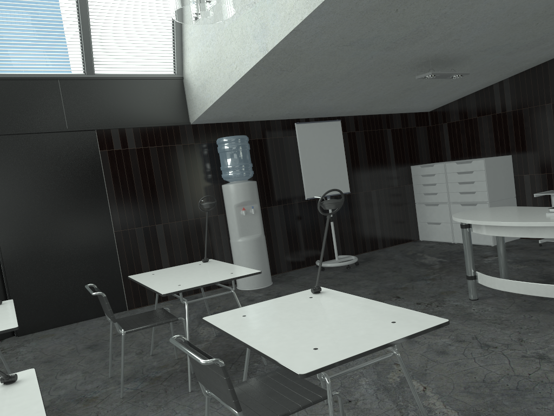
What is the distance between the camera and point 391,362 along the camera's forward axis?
3.13m

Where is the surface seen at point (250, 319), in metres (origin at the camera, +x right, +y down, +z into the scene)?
(-0.12, 0.51, 2.20)

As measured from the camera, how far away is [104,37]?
16.7 ft

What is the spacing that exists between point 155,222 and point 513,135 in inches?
191

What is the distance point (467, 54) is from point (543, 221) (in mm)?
2437

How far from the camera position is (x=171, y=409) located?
9.38ft

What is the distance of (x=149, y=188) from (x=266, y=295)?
177 centimetres

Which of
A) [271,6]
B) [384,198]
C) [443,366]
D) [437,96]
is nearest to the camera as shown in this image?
[443,366]

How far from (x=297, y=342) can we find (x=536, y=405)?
1438 mm

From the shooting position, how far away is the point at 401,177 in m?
7.33

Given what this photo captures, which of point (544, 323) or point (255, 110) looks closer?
point (544, 323)

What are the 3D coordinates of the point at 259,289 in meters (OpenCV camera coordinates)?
(-0.20, 0.94, 5.53)

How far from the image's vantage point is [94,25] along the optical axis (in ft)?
16.3

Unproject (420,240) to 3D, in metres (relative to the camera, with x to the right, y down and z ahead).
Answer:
(2.24, 0.50, 7.51)

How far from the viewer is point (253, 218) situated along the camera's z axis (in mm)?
5551

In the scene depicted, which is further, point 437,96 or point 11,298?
point 437,96

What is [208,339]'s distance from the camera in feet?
13.1

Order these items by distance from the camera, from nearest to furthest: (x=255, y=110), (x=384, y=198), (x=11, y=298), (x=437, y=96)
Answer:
(x=11, y=298) → (x=255, y=110) → (x=437, y=96) → (x=384, y=198)

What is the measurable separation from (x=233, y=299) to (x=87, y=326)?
4.93 feet

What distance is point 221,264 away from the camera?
3.71 metres

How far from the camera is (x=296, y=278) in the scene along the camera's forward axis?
19.3ft

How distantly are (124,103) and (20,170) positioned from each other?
1.27 metres

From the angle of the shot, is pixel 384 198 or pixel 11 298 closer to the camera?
pixel 11 298
